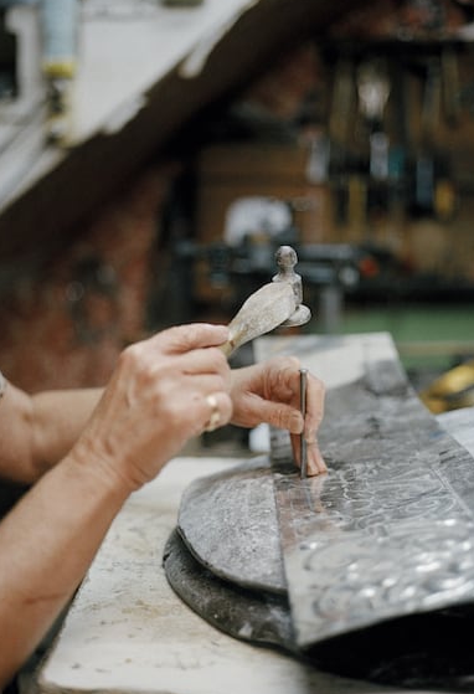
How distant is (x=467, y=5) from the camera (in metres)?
5.05

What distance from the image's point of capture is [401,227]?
17.3 ft

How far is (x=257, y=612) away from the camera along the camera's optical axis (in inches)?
37.3

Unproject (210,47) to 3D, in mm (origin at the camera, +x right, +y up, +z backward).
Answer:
(-122, 1373, -3847)

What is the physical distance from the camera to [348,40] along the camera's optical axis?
5.16m

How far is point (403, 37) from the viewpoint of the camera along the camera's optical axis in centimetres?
506

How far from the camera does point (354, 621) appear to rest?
0.77 meters

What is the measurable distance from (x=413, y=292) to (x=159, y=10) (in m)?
2.29

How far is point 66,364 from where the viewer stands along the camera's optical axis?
565 centimetres

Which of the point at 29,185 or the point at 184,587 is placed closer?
the point at 184,587

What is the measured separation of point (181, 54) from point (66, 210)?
1572 millimetres

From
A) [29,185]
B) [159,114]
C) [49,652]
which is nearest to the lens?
[49,652]

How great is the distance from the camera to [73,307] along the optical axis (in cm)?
564

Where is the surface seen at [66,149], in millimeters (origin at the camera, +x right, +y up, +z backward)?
(-747, 864, -3667)

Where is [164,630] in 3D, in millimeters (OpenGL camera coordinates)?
(-85, -331, -986)

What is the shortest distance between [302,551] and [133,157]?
4275 millimetres

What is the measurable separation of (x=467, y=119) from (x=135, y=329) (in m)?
2.49

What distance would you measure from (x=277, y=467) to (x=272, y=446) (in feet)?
0.37

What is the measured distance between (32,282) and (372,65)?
8.55ft

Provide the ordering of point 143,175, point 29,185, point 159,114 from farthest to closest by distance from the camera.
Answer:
point 143,175, point 159,114, point 29,185

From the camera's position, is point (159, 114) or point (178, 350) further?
point (159, 114)

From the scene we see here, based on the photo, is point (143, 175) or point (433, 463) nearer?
point (433, 463)

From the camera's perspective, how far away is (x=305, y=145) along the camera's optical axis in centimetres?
529
